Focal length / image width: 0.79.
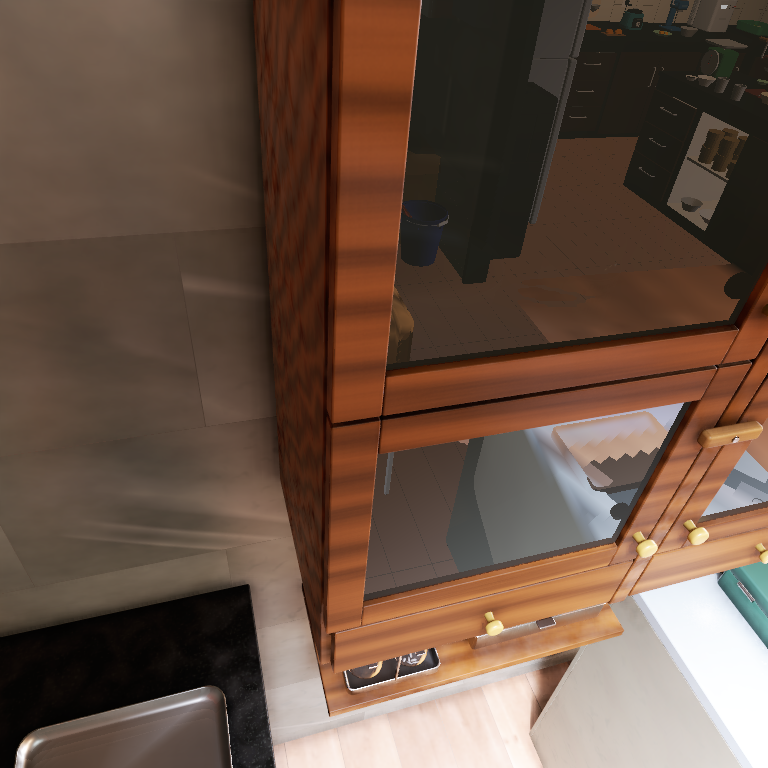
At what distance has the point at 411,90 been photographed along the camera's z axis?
0.318 m

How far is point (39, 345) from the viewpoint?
0.711 m

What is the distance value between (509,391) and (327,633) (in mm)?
362

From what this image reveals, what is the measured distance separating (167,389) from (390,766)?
1397 millimetres

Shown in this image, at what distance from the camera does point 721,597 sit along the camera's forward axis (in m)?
1.187

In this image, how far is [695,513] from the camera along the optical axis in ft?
2.442

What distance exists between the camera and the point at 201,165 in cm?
63.2

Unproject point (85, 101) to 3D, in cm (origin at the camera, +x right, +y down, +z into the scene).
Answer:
(-27.6, -26.2, 56.5)

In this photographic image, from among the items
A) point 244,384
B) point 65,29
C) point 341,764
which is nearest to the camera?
point 65,29

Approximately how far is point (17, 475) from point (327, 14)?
0.766 m

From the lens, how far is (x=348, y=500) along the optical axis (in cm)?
52.9

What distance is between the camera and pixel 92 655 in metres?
1.026

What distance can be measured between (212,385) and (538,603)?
513 millimetres

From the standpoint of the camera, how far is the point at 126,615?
1082mm

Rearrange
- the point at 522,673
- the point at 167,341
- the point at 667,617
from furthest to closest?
1. the point at 522,673
2. the point at 667,617
3. the point at 167,341

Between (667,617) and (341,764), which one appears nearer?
(667,617)

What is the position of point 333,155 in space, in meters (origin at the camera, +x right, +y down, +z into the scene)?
(-0.028, -0.127, 0.339)

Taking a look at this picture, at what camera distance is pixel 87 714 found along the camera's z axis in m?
0.957

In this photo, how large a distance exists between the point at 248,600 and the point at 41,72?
89.0 cm

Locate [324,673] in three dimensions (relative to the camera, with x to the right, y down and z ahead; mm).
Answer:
(-104, 507, 1071)

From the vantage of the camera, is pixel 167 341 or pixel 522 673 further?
pixel 522 673

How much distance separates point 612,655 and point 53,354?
1.217 m

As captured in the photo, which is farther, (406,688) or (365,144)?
(406,688)
